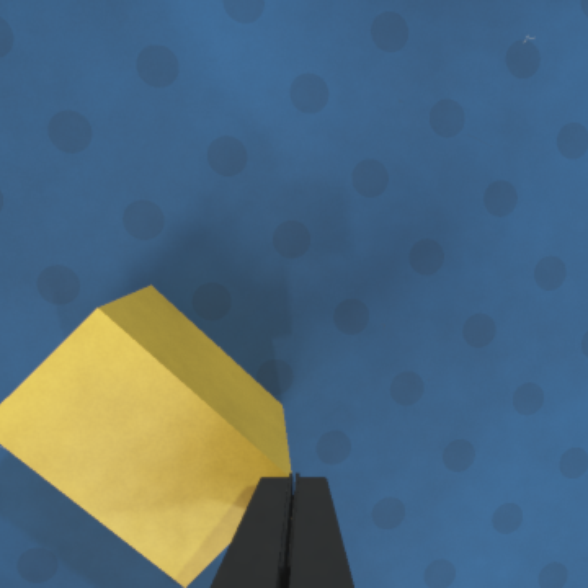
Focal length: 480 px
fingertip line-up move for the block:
Left: 3 cm and up: 2 cm
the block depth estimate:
11 cm
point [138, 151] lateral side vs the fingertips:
Left
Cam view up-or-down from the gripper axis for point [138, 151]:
Up
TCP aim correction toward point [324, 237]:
Right: 1 cm and up: 4 cm
